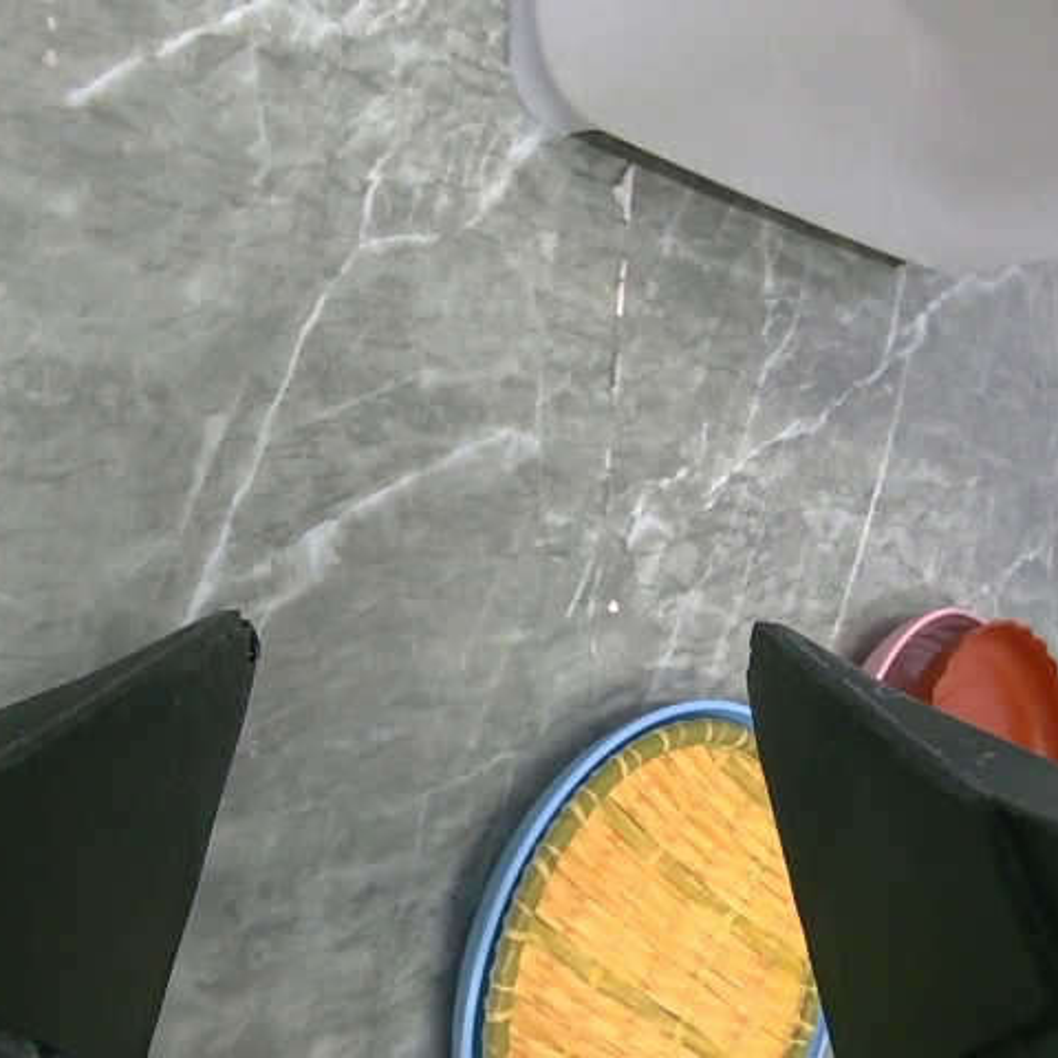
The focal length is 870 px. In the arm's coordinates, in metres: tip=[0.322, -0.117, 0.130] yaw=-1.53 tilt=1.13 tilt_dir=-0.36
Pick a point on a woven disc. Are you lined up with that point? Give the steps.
Woven disc: pixel (651, 931)
Spot straight below the gripper: (244, 628)
Offset right in the image ~ 0.154 m
Offset up in the image ~ -0.109 m
Image right, in the arm's axes = (cos(yaw), sin(yaw)) = (cos(-1.53), sin(-1.53)) = (0.041, -0.999)
Image up, in the arm's axes = (-sin(yaw), cos(yaw)) = (0.999, 0.041)
Move = offset right * image right + offset up * image up = 0.154 * (0.041, -0.999) + (-0.109) * (0.999, 0.041) = (-0.103, -0.158) m
Goal = tip + move = (0.322, -0.117) + (-0.103, -0.158) = (0.219, -0.275) m
Length of the move = sqrt((-0.103)**2 + (-0.158)**2) = 0.189 m
Lined up (within 0.02 m)? 0.189 >= 0.02, so no
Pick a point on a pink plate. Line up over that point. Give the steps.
Pink plate: pixel (900, 660)
Spot straight below the gripper: (244, 628)
Offset right in the image ~ 0.299 m
Offset up in the image ~ -0.011 m
Image right, in the arm's axes = (cos(yaw), sin(yaw)) = (cos(-1.53), sin(-1.53)) = (0.041, -0.999)
Image up, in the arm's axes = (-sin(yaw), cos(yaw)) = (0.999, 0.041)
Move = offset right * image right + offset up * image up = 0.299 * (0.041, -0.999) + (-0.011) * (0.999, 0.041) = (0.001, -0.299) m
Goal = tip + move = (0.322, -0.117) + (0.001, -0.299) = (0.323, -0.416) m
Length of the move = sqrt(0.001**2 + (-0.299)**2) = 0.299 m
Lined up before moving (within 0.02 m)? 0.299 >= 0.02, so no
